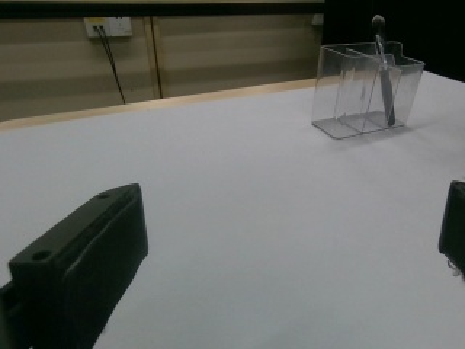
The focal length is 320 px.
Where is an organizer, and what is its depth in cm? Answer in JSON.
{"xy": [358, 76], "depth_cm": 35.2}
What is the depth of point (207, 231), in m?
0.246
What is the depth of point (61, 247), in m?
0.061
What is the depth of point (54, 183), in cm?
28.8
